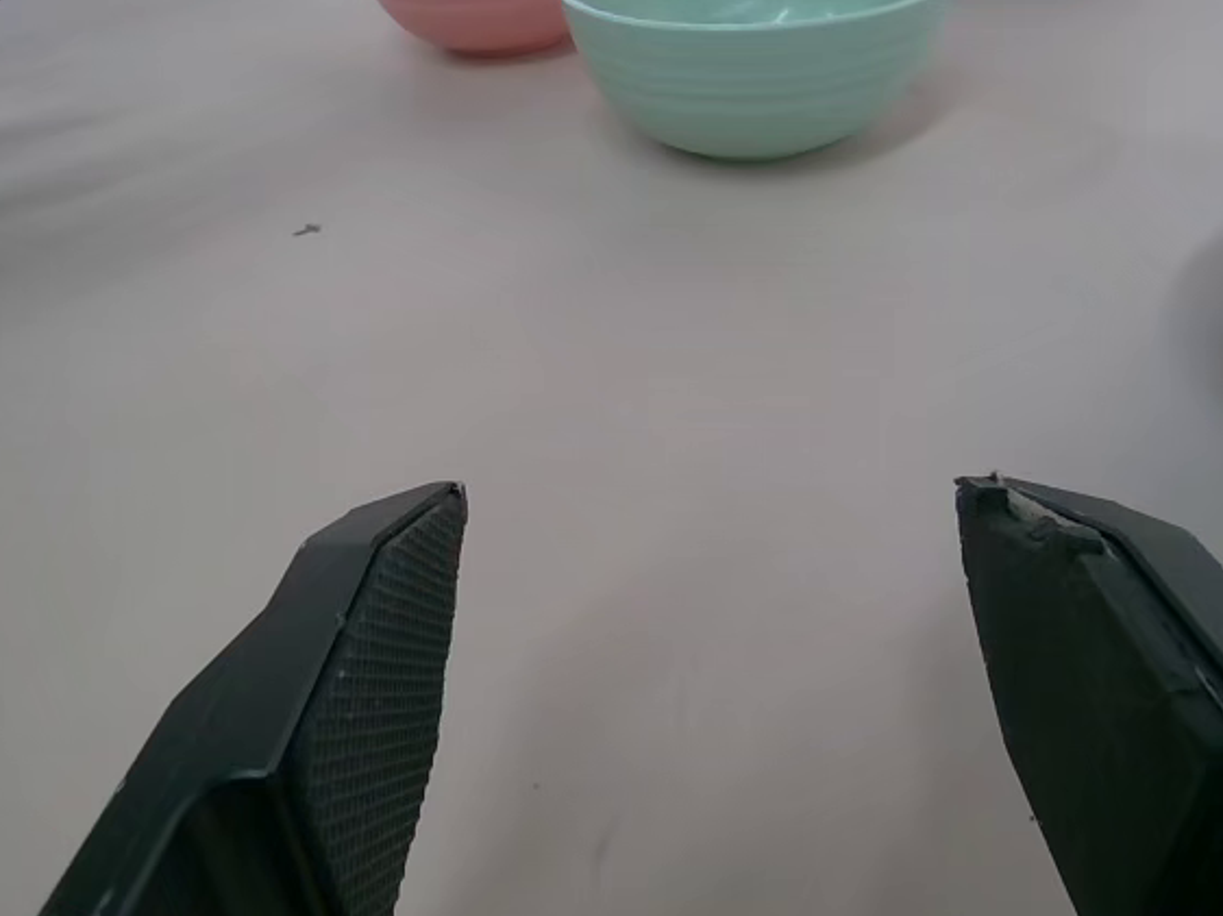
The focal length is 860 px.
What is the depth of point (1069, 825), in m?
0.073
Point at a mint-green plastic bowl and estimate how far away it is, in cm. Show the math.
Position in the image: (791, 77)
Endpoints: (580, 48), (934, 34)
Size in the image = sqrt((934 - 580)**2 + (48 - 34)**2) = 354 px
True size ~ 10.9 cm
Distance from the camera = focal length * true size / size in the image = 860 * 10.9 / 354 = 26.5 cm
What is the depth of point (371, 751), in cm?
7.0
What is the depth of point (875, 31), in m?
0.242
